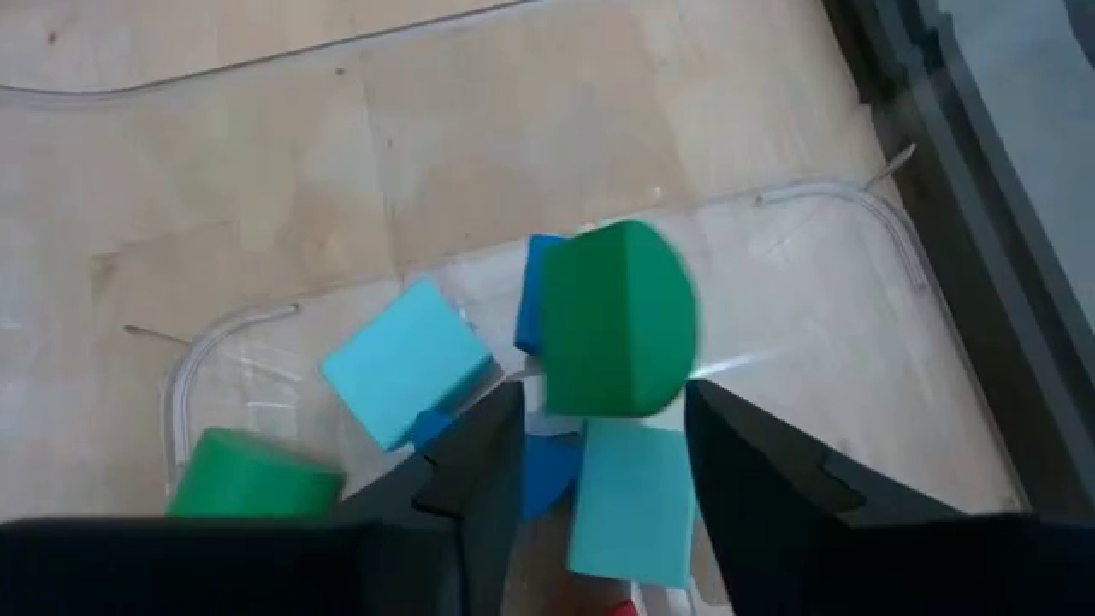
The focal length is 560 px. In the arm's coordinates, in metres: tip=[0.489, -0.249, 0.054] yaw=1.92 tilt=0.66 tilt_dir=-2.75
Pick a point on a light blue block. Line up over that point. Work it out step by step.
Light blue block: at (404, 368)
Spot straight below the gripper: (598, 423)
Error right in the image ≈ -0.049 m
Error up in the image ≈ 0.014 m
Image right, in the arm's axes = (cos(yaw), sin(yaw)) = (cos(1.92), sin(1.92)) = (-0.342, 0.940)
Image up, in the arm's axes = (-sin(yaw), cos(yaw)) = (-0.940, -0.342)
Move = error right · image right + error up · image up = -0.049 · (-0.342, 0.940) + 0.014 · (-0.940, -0.342) = (0.004, -0.051) m
Target = tip + move = (0.489, -0.249) + (0.004, -0.051) = (0.493, -0.300) m
Length of the move = √(0.004² + (-0.051)²) = 0.051 m
Already lined up (within 0.02 m)? 0.051 ≥ 0.02, so no
